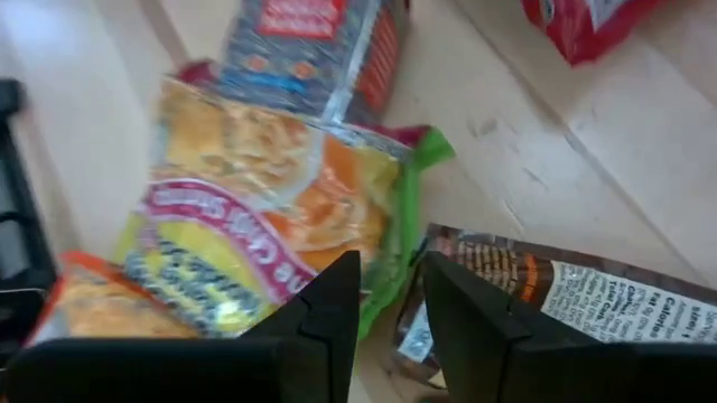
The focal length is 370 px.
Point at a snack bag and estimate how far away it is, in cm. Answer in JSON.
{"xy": [272, 196], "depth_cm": 13.2}
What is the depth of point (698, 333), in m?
0.119
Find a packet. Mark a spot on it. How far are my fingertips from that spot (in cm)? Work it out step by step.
Where the fingertips would meet: at (393, 265), depth ≈ 10.9 cm
Packet: at (309, 57), depth ≈ 14.1 cm
Forward = object depth − fingertip depth = 14.1 − 10.9 = 3.2 cm
Right of the fingertips ≈ -2.9 cm
Down from the fingertips ≈ -7.5 cm
Total distance = √(forward² + right² + down²) = √(3.2² + (-2.9)² + (-7.5)²) = 8.7 cm
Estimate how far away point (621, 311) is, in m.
0.125
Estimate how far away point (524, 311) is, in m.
0.068
